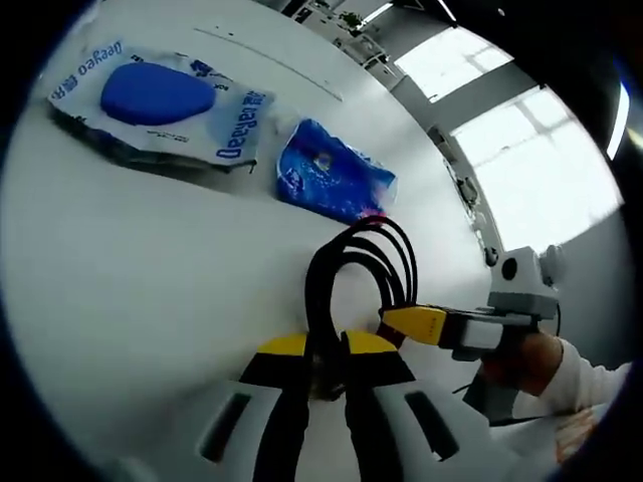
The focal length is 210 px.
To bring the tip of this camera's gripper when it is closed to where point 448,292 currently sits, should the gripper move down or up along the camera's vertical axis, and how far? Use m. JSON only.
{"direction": "down", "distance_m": 0.052}

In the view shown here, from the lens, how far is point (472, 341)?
0.387ft

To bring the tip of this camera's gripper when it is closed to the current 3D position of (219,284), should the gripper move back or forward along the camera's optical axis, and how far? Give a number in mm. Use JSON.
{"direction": "back", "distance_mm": 22}

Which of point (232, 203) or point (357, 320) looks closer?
point (232, 203)

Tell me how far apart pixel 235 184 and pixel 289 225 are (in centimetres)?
4.8

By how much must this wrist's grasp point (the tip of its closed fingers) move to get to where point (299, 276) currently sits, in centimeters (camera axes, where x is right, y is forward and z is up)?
(-1.6, 1.6, 2.5)

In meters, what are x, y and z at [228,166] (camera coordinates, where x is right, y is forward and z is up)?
(-0.058, 0.109, 0.042)

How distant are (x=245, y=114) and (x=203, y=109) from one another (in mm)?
34

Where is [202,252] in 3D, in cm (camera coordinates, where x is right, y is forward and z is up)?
(-6.8, 10.1, -0.8)

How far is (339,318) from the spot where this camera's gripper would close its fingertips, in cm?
3.0

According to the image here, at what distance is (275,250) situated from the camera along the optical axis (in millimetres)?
135

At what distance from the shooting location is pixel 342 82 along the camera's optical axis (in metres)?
0.37

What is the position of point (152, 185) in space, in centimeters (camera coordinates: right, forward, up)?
(-10.1, 8.9, 3.1)

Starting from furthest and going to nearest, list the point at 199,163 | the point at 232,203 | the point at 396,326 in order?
the point at 396,326, the point at 232,203, the point at 199,163

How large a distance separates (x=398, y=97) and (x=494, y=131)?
5.609 feet

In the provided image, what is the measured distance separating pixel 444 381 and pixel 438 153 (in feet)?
3.97

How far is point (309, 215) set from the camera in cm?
16.8

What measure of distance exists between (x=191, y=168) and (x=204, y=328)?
0.10 metres

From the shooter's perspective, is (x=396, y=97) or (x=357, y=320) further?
(x=396, y=97)

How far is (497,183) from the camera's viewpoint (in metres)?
1.68

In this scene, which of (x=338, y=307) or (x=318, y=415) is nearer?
(x=318, y=415)

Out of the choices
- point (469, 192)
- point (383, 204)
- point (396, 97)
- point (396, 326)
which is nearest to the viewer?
point (396, 326)

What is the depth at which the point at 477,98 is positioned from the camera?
70.65 inches

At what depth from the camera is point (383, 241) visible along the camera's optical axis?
0.23m

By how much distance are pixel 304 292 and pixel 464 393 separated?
0.45 meters

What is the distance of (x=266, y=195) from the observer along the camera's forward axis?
14.5cm

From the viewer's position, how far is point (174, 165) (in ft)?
0.33
